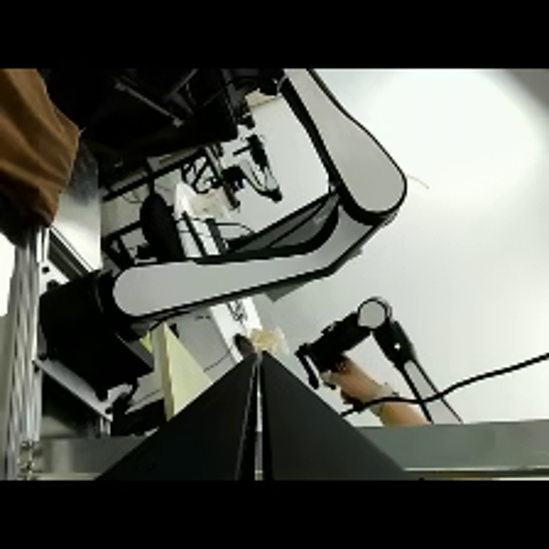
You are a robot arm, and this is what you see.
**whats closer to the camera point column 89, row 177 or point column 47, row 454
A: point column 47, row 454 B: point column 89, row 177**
A

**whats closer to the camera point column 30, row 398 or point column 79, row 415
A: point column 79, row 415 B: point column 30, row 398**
B

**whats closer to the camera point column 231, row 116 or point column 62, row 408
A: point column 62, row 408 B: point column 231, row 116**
A

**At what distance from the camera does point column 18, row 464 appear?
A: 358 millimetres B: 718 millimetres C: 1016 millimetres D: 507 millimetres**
D

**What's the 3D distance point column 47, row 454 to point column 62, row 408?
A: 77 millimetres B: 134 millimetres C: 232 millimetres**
B

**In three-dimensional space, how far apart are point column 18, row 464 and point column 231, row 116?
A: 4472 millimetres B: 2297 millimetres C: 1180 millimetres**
C

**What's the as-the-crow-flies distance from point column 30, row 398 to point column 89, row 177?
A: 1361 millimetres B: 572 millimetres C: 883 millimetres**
B

